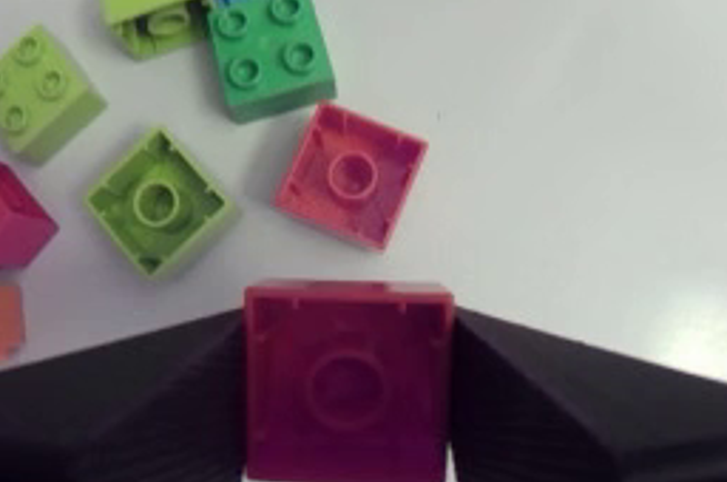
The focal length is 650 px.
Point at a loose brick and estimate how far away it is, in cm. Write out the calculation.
Pixel: (163, 205)
Edge pixels: (114, 242), (196, 167)
Apparent size = √((196 - 114)² + (242 - 167)²) = 111 px
Actual size ≈ 3.2 cm
Distance from the camera = focal length · actual size / apparent size = 650 · 3.2 / 111 = 18.7 cm
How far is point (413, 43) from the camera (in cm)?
20.4
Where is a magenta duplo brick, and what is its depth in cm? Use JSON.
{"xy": [347, 381], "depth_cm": 9.2}
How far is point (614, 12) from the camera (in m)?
0.206
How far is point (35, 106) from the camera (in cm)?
18.1
